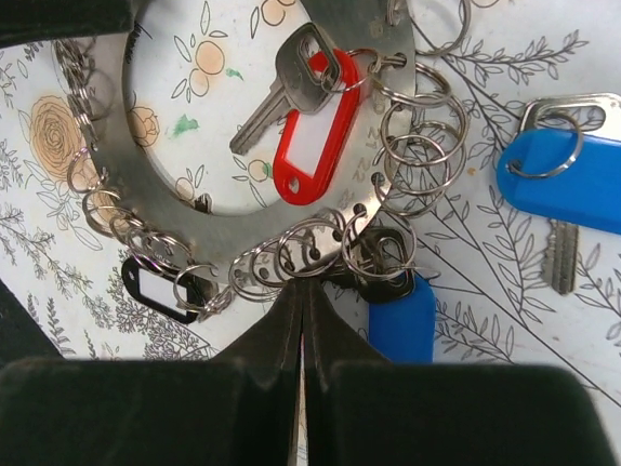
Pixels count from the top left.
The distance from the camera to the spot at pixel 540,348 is 12.5 centimeters.
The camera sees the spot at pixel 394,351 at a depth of 14.0 centimeters.
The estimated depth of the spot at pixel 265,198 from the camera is 15.4 centimeters.
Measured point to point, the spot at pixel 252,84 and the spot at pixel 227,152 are 2.6 centimeters apart.
